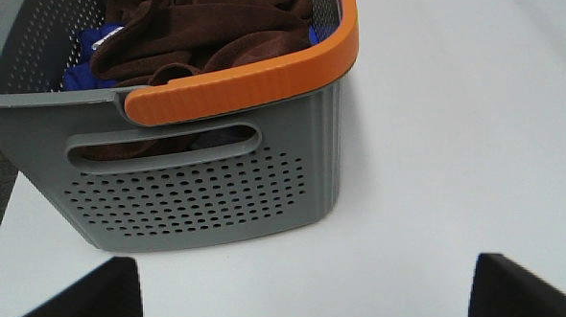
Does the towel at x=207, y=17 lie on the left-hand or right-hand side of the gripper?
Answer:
Left, no doubt.
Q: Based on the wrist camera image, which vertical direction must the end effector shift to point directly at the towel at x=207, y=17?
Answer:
Nudge it up.
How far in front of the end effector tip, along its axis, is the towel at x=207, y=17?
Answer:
It's 34.7 cm.
